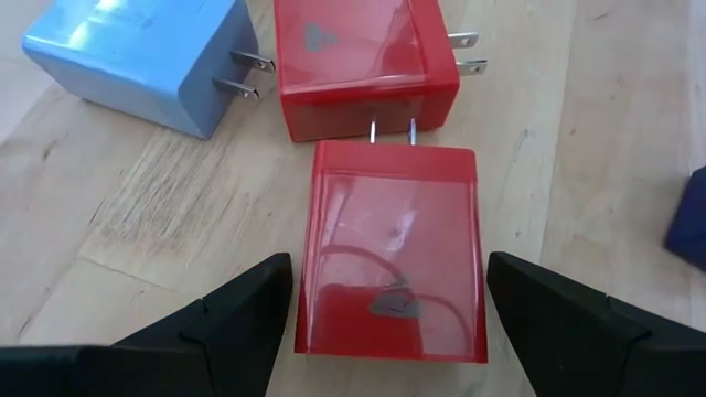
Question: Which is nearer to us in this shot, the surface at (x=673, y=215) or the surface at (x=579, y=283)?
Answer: The surface at (x=579, y=283) is the nearer one.

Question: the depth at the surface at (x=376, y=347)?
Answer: Approximately 8.2 cm.

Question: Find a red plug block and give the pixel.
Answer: (x=393, y=259)

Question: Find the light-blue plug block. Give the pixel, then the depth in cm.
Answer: (x=139, y=55), 10.2 cm

